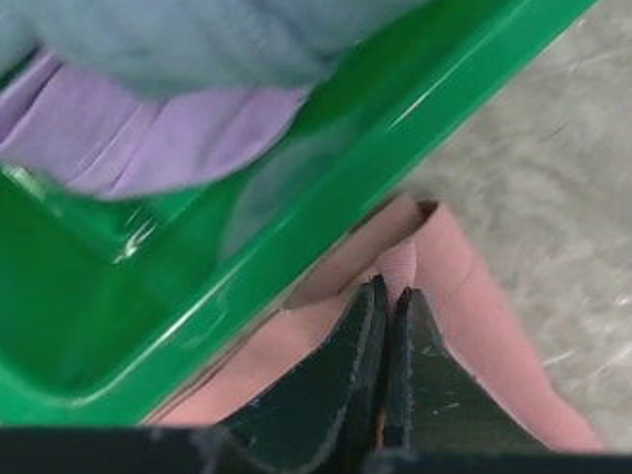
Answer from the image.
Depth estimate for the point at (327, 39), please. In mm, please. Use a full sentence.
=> Seen from the camera, the point at (327, 39) lies at a depth of 145 mm.
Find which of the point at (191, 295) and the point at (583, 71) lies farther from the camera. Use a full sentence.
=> In this photo, of the point at (191, 295) and the point at (583, 71), the more distant one is the point at (583, 71).
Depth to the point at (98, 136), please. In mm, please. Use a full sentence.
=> Along the camera's viewing axis, the point at (98, 136) is 175 mm out.
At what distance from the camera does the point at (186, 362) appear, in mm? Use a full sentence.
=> From the lens, the point at (186, 362) is about 147 mm away.
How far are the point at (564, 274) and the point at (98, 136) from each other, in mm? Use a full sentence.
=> In the real scene, the point at (564, 274) and the point at (98, 136) are separated by 133 mm, point to point.
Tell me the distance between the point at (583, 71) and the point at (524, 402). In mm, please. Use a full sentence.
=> From the point at (583, 71) to the point at (524, 402) it is 100 mm.
